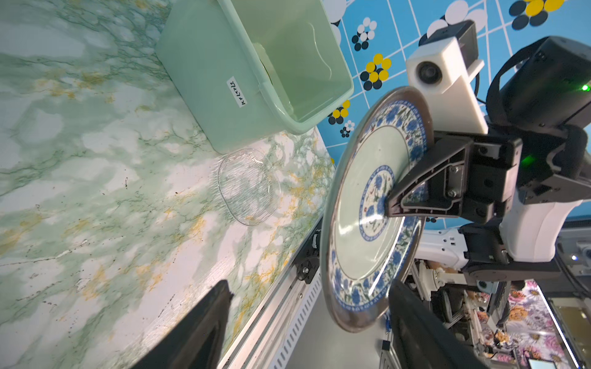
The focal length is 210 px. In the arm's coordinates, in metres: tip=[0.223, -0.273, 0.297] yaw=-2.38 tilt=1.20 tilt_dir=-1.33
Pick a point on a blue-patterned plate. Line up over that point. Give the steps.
Blue-patterned plate: at (361, 230)
Where the gripper would land: (120, 289)
Error right in the picture ≈ 0.052 m
Error up in the picture ≈ 0.032 m
Picture right, in the arm's axes = (cos(yaw), sin(yaw)) = (cos(-2.38), sin(-2.38)) = (-0.724, -0.690)
Picture up, in the arm's axes = (-sin(yaw), cos(yaw)) = (0.690, -0.724)
Move = error right × picture right + error up × picture up = 0.052 × (-0.724, -0.690) + 0.032 × (0.690, -0.724) = (-0.016, -0.059) m
Goal = tip + move = (0.223, -0.273) + (-0.016, -0.059) = (0.207, -0.332) m
Length of the move = √((-0.016)² + (-0.059)²) = 0.061 m
Lined up before moving (within 0.02 m)? 0.061 ≥ 0.02, so no
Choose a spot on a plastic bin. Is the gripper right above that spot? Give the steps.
Plastic bin: at (205, 64)
Where the gripper would land: (120, 289)
Error right in the picture ≈ -0.015 m, after correcting for the viewing angle (in raw pixels, the point is right of the landing spot)
Error up in the picture ≈ 0.270 m
Picture right, in the arm's axes = (cos(yaw), sin(yaw)) = (cos(-2.38), sin(-2.38)) = (-0.724, -0.690)
Picture up, in the arm's axes = (-sin(yaw), cos(yaw)) = (0.690, -0.724)
Move = error right × picture right + error up × picture up = -0.015 × (-0.724, -0.690) + 0.270 × (0.690, -0.724) = (0.197, -0.185) m
Goal = tip + move = (0.223, -0.273) + (0.197, -0.185) = (0.420, -0.458) m
Length of the move = √(0.197² + (-0.185)²) = 0.270 m
Lined up (within 0.02 m)? 0.270 ≥ 0.02, so no
